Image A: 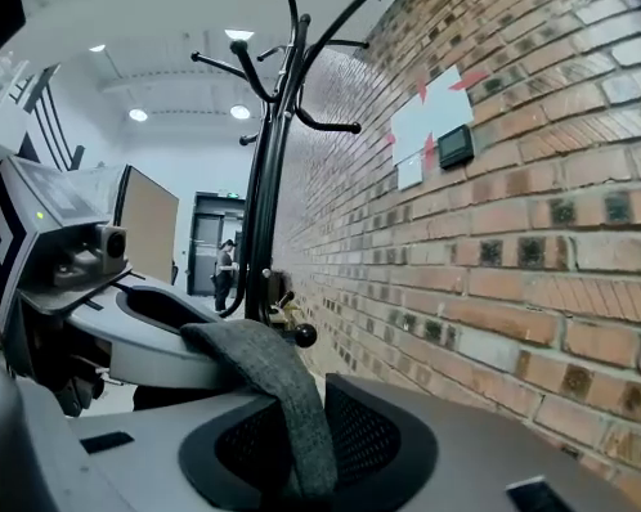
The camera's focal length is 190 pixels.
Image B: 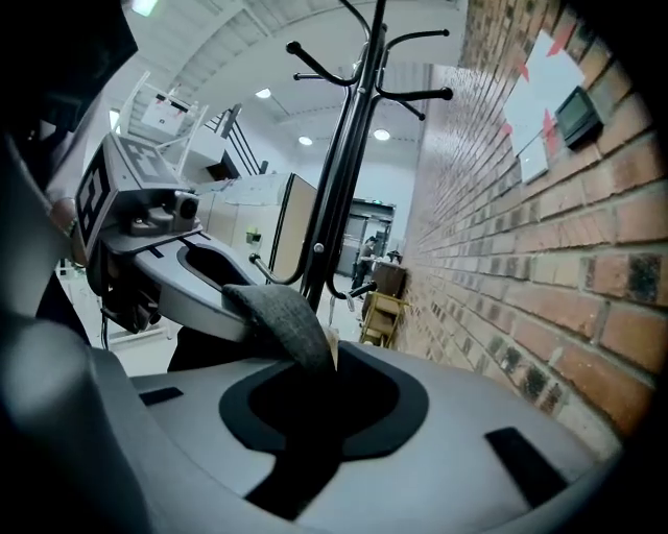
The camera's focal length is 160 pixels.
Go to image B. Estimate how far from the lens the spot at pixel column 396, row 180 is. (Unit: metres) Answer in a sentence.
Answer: The camera is separated from the spot at pixel column 396, row 180 by 4.15 m.
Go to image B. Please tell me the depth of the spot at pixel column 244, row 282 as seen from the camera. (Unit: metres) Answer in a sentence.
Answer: Seen from the camera, the spot at pixel column 244, row 282 lies at a depth of 0.14 m.
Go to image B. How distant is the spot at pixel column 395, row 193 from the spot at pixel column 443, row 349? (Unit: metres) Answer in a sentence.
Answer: In the real scene, the spot at pixel column 443, row 349 and the spot at pixel column 395, row 193 are separated by 4.68 m, point to point.
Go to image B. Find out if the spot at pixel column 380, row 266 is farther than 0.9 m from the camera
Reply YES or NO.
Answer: YES
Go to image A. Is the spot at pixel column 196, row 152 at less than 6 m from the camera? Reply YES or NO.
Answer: YES
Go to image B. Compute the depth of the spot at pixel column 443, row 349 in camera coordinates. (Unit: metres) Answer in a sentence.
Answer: Relative to the camera, the spot at pixel column 443, row 349 sits at a depth of 0.47 m.
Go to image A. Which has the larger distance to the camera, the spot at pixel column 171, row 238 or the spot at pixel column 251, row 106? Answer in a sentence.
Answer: Given the spot at pixel column 171, row 238 and the spot at pixel column 251, row 106, the farther one from the lens is the spot at pixel column 251, row 106.
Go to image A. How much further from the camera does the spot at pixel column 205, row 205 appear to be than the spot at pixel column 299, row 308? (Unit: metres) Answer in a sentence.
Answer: Behind the spot at pixel column 299, row 308, at a greater camera distance, sits the spot at pixel column 205, row 205, by 2.67 m.
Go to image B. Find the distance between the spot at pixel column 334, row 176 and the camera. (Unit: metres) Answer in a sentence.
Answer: Relative to the camera, the spot at pixel column 334, row 176 sits at a depth of 0.18 m.
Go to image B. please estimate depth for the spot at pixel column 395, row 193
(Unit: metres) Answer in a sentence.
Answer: The distance from the camera to the spot at pixel column 395, row 193 is 4.20 m.
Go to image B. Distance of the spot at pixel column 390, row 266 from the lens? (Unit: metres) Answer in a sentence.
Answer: The camera sees the spot at pixel column 390, row 266 at a depth of 1.85 m.
